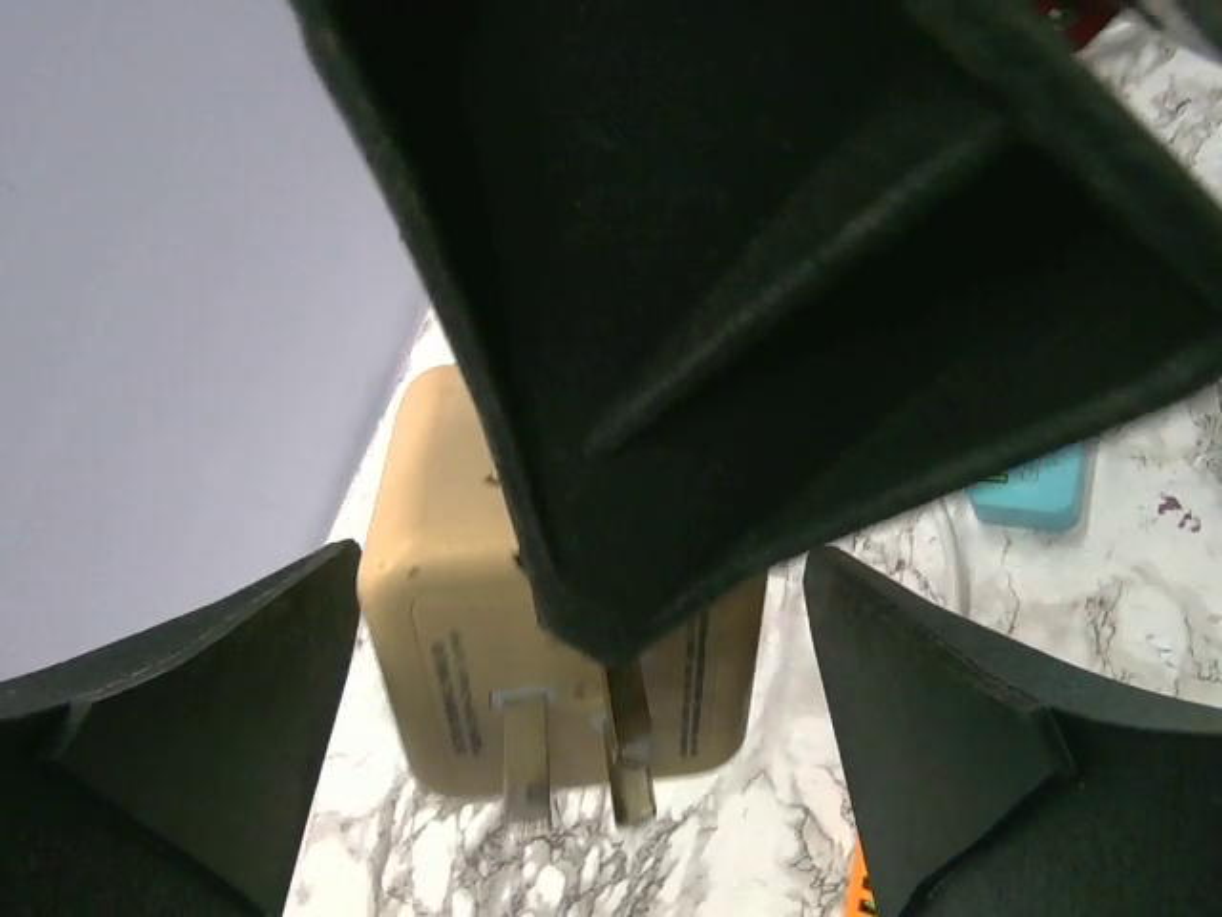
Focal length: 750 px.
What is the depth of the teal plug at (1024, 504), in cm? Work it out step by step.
Real size ≈ 5.0 cm
Endpoints: (983, 521), (1083, 482)
Size in pixels = √((1083 − 983)² + (521 − 482)²) = 107 px
Depth = focal length × real size ÷ size in pixels = 750 × 5.0 ÷ 107 = 35.0 cm
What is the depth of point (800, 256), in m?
0.054
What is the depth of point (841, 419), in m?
0.068
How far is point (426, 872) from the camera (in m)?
0.502
